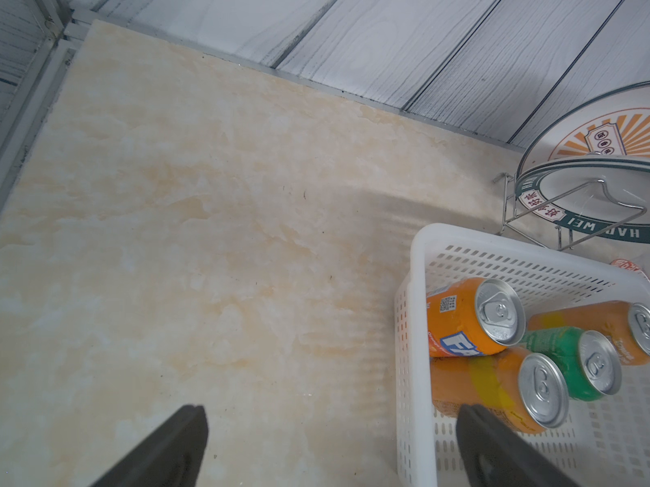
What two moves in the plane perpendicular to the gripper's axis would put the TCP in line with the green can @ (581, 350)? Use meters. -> 0.236 to the right; 0.097 down
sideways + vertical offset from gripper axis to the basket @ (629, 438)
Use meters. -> 0.356 to the right; 0.231 down
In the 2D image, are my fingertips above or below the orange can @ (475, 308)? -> Below.
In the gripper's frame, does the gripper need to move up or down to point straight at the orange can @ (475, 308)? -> down
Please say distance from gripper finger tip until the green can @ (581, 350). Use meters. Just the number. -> 0.284
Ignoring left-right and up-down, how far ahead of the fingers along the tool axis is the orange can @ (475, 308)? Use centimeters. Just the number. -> 11.8
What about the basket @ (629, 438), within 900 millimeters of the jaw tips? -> Yes.
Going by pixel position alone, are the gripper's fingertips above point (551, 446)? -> Yes.
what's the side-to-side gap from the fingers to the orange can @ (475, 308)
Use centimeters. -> 12.4 to the right
